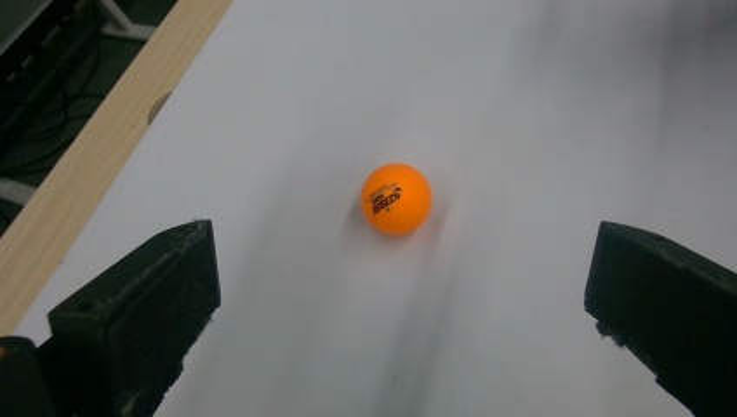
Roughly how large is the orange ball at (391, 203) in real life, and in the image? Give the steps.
Real span ≈ 3.9 cm
Endpoints: (371, 224), (422, 173)
Apparent span = √((422 − 371)² + (224 − 173)²) = 72 px
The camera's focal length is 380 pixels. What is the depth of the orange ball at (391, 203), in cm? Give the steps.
Distance from the camera = focal length × real span / apparent span = 380 × 3.9 / 72 = 20.6 cm
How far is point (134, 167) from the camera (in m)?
0.291
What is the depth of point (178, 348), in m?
0.071
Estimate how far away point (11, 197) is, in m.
1.220
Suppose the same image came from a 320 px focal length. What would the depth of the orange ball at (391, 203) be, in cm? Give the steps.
Distance from the camera = focal length × real span / apparent span = 320 × 3.9 / 72 = 17.3 cm
